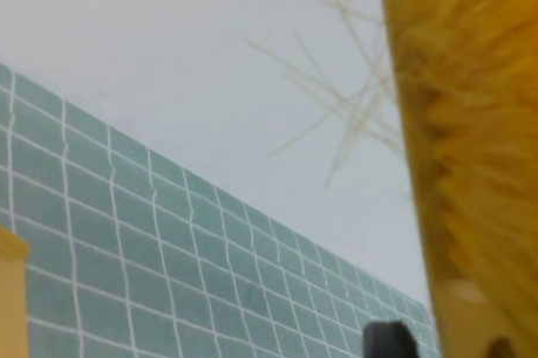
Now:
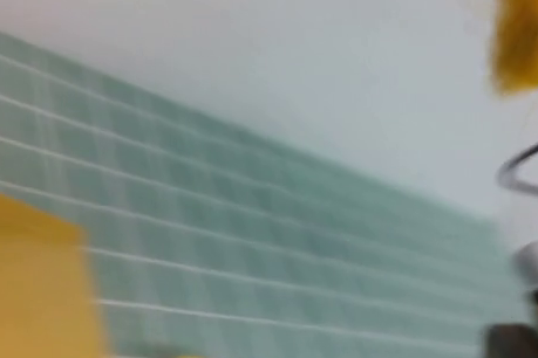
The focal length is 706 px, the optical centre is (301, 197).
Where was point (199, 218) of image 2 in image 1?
[141, 254]
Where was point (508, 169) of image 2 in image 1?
hidden
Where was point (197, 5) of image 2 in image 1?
[173, 53]
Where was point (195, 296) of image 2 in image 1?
[124, 329]
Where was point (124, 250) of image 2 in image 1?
[61, 273]
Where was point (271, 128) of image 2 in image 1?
[225, 181]
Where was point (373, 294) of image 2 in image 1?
[301, 356]
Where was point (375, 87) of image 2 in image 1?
[331, 158]
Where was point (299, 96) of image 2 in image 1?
[257, 155]
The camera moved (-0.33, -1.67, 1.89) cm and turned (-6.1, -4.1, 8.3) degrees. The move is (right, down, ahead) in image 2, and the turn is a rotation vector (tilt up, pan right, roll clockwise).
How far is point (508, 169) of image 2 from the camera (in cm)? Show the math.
Match in image 1: hidden, so can't triangulate
Depth by eye ~ 98.2 cm
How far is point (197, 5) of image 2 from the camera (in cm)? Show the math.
Match in image 1: (173, 53)
Lens distortion: small
Corrected for the turn = (173, 53) rotated by (6.1, 4.1, -8.3) degrees = (197, -8)
Parallax in y = -8 - 5 = -13 px
Pixels from centre = -8 - 197 = -205 px
Depth = (focal length * move down - pixels from centre * move ahead) / parallax = (706 * (-1.67) - (-205) * 1.89) / (-13) = (-1179.02 - (-387.45)) / (-13) = -791.57 / (-13) = 60.9 cm
